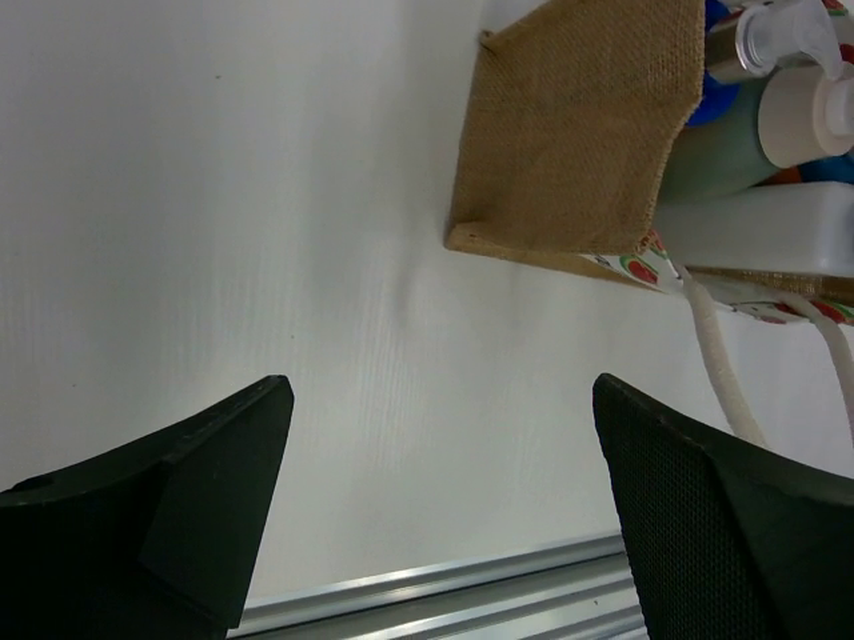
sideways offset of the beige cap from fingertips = 16.3 cm right
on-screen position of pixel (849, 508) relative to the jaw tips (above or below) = below
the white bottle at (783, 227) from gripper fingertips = 22.8 cm
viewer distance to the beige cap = 22.9 cm
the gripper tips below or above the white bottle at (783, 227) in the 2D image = below
